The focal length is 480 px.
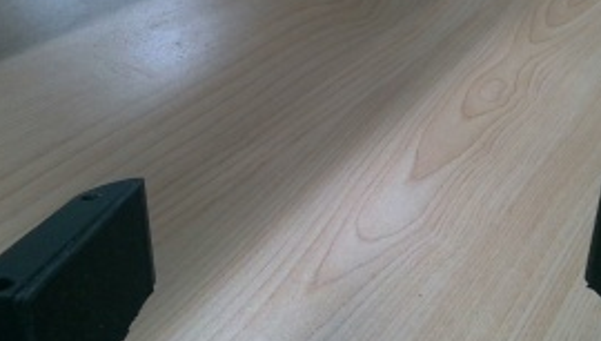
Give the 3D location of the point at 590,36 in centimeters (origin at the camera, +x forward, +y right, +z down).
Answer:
(32.3, 20.0, -9.2)

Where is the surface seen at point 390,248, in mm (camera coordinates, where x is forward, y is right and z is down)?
(197, 37, 32)

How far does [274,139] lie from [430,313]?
4.24 inches

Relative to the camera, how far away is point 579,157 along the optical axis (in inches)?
9.49

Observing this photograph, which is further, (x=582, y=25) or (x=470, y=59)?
(x=582, y=25)

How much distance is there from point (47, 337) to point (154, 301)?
117mm

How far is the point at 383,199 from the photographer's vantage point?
0.702ft

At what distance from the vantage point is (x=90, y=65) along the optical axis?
0.264m

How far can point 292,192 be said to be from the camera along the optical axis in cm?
21.3

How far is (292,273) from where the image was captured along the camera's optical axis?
18.6 cm

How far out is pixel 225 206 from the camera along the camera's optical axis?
205 mm

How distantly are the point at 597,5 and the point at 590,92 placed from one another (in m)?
0.122

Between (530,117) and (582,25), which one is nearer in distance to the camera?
(530,117)

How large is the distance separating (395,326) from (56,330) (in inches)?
5.24

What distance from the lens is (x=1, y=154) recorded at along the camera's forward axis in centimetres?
21.7

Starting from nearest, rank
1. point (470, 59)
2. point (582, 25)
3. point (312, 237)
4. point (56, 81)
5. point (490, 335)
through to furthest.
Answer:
point (490, 335) < point (312, 237) < point (56, 81) < point (470, 59) < point (582, 25)

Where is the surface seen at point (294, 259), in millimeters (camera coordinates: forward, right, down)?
(190, -2, 35)

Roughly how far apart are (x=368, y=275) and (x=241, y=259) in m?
0.050

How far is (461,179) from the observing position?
225mm

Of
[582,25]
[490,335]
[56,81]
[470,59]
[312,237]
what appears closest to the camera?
[490,335]

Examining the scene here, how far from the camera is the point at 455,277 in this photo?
0.620 ft

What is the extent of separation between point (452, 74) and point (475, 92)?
0.019 meters

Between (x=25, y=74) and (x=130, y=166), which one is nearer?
(x=130, y=166)
